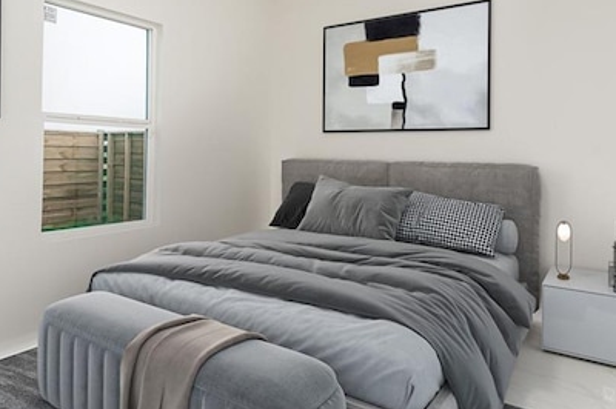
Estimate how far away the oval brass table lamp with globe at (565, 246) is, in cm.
310.4
